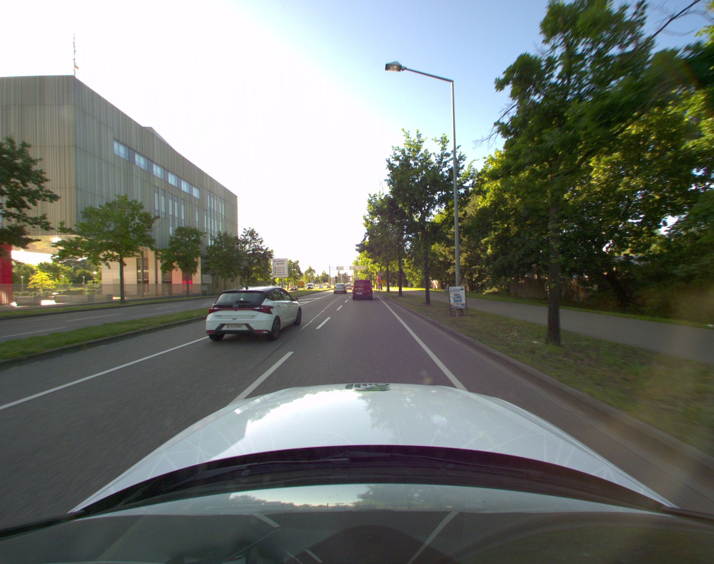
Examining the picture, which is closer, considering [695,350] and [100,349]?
[695,350]

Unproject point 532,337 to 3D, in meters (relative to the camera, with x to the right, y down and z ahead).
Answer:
(4.27, 1.32, 6.47)

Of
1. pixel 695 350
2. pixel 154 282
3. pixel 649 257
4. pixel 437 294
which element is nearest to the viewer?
pixel 695 350

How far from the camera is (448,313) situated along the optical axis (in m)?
11.5

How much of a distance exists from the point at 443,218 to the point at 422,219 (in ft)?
4.07

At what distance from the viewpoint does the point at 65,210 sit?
28.6 m

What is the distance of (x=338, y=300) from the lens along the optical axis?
2356 centimetres

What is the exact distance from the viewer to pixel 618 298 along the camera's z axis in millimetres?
15490

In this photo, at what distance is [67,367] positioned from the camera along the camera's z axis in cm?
518

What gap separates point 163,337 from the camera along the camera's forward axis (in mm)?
7854

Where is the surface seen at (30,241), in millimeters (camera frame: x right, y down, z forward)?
(-21457, -2611, 18408)

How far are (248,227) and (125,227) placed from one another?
96.7 ft

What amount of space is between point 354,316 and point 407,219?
275 inches

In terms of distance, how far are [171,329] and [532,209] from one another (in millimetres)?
16087

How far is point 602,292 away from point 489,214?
28.5ft

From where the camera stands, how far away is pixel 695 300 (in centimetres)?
1105

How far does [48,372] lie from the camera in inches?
193

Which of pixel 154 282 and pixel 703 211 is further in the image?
pixel 154 282

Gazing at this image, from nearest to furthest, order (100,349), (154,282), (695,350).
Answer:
(695,350)
(100,349)
(154,282)

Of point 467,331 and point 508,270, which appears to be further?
point 508,270

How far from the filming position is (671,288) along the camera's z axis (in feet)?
34.9

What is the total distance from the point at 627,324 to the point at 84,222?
122 ft

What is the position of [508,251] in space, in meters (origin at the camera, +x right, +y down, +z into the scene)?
(9.52, -1.89, 16.75)
